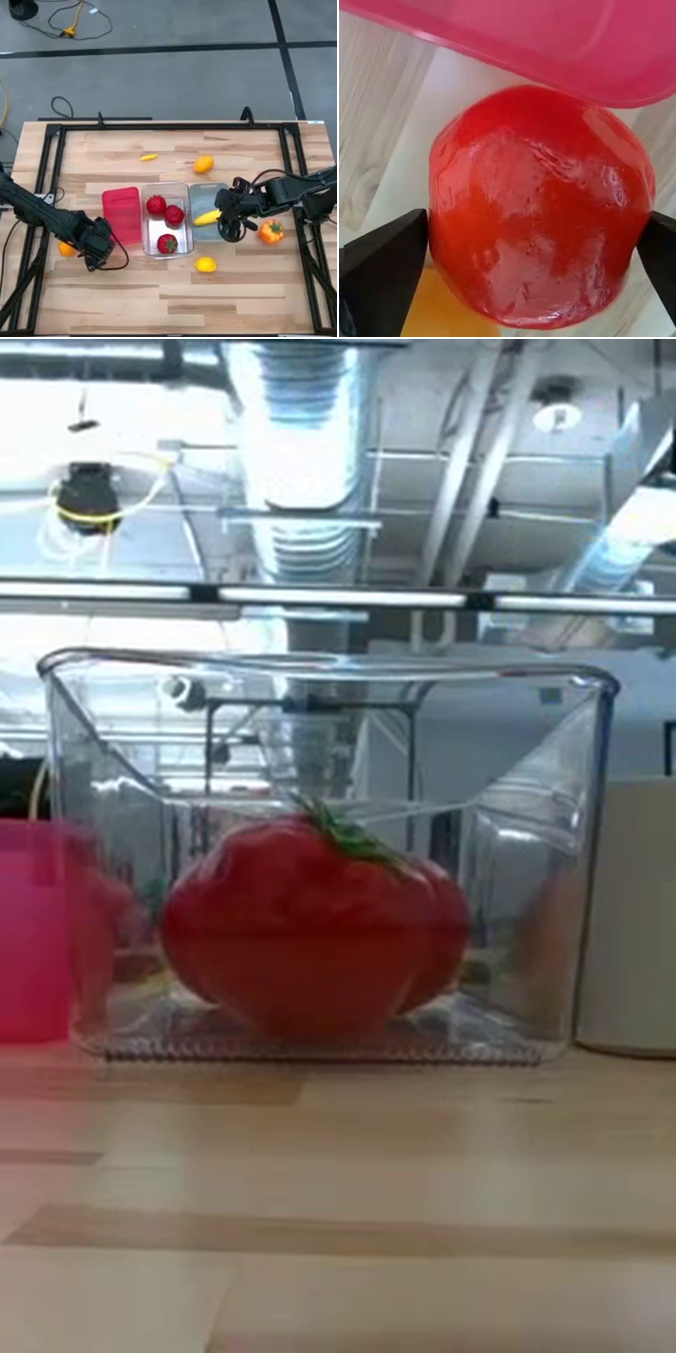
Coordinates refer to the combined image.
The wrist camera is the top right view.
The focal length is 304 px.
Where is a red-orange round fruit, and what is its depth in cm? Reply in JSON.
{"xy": [537, 206], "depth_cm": 8.2}
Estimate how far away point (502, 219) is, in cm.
8.4
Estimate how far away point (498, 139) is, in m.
0.081
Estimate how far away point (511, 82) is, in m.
0.131
